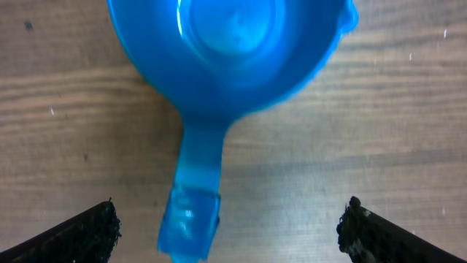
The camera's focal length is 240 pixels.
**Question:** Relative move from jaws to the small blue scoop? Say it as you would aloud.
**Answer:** left: zero centimetres, up: five centimetres, forward: seven centimetres

